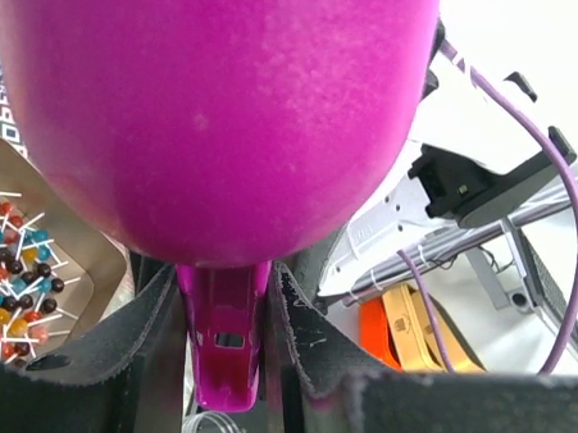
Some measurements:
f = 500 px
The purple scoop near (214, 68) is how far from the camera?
Around 6 cm.
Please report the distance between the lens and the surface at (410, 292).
Its depth is about 106 cm.
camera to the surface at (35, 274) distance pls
Roughly 45 cm from the viewpoint.
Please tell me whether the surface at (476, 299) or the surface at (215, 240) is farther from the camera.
The surface at (476, 299) lies farther out.
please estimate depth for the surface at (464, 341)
The camera is 106 cm from the surface at (464, 341).
